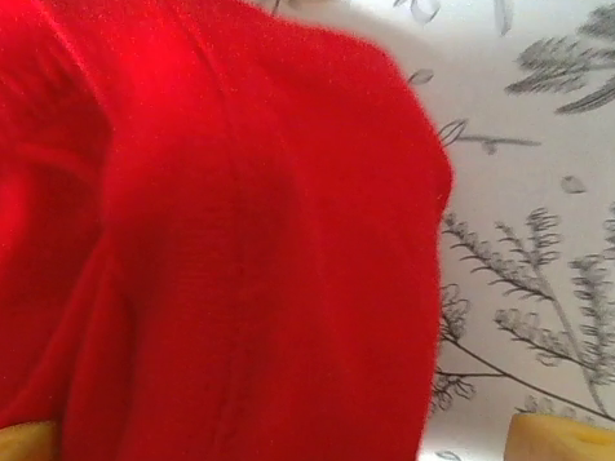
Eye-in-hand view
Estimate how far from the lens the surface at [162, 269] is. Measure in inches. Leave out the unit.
3.2
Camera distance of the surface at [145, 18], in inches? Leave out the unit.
3.4
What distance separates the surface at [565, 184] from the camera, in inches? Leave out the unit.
4.0
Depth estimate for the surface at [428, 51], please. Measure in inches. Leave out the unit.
4.0
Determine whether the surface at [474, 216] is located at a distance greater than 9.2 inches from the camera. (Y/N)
N.
